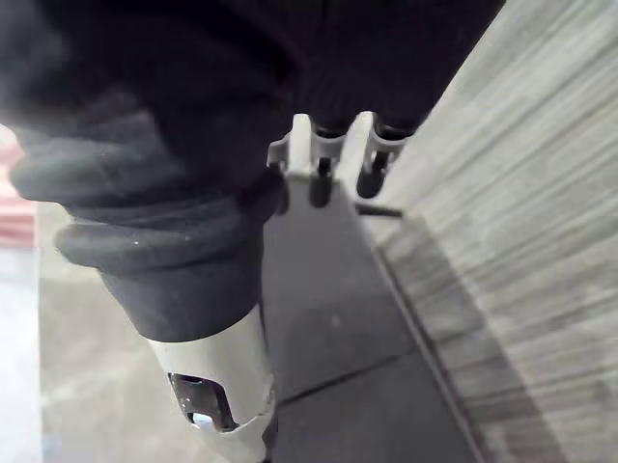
<question>Could you estimate how far the surface at x=578, y=112 is from the camera? Measure in centimetres. Don't use digits.</question>
<answer>forty-nine centimetres</answer>
<question>Quick one: depth of the surface at x=449, y=368? Measure in centimetres. Don't use digits.</question>
<answer>seventy-one centimetres</answer>
<question>Judging from the image, how far is the surface at x=578, y=112 from the surface at x=265, y=443? Measure in centimetres. Don't use digits.</question>
<answer>seventy centimetres</answer>
<question>What distance is there between the surface at x=449, y=368 and the surface at x=574, y=88? Measure in centimetres. Don't use digits.</question>
<answer>sixty-three centimetres</answer>
<question>what's the real distance the surface at x=48, y=133 to the surface at x=340, y=320
Measure in centimetres. Don't use digits.</question>
<answer>forty-one centimetres</answer>
<question>Depth reading at the surface at x=340, y=320? Measure in centimetres. Don't use digits.</question>
<answer>forty-two centimetres</answer>
<question>in the picture how much farther away the surface at x=574, y=88 is than the surface at x=48, y=133
Measure in centimetres. Don't use digits.</question>
<answer>forty-five centimetres</answer>
